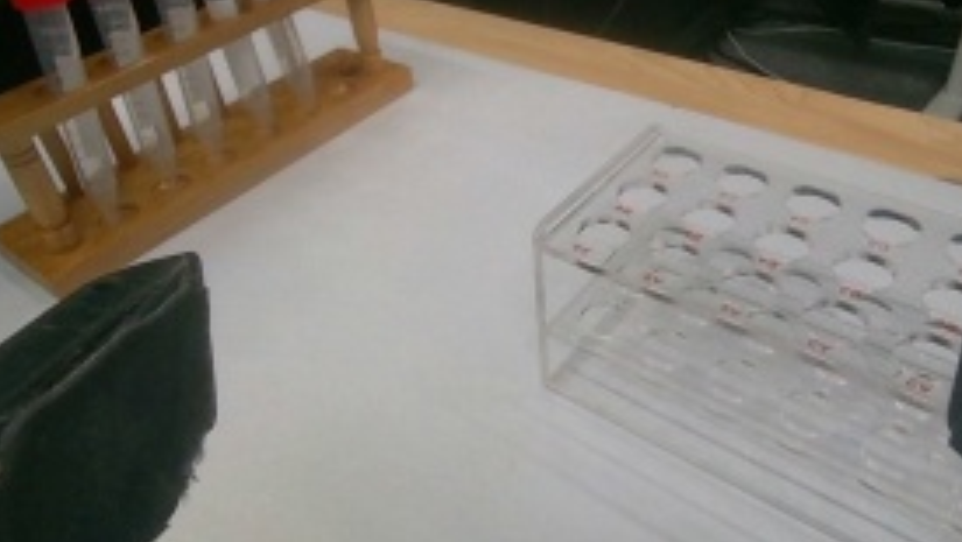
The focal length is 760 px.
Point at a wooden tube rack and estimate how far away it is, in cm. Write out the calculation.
Position in the image: (57, 239)
Edges: (160, 29), (232, 196)
Size in pixels = sqrt((232 - 160)^2 + (196 - 29)^2) = 182 px
Actual size: about 8.8 cm
Distance from the camera = focal length * actual size / size in pixels = 760 * 8.8 / 182 = 36.7 cm
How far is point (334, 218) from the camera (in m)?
0.380
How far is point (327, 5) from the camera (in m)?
0.676
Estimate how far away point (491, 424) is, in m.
0.271
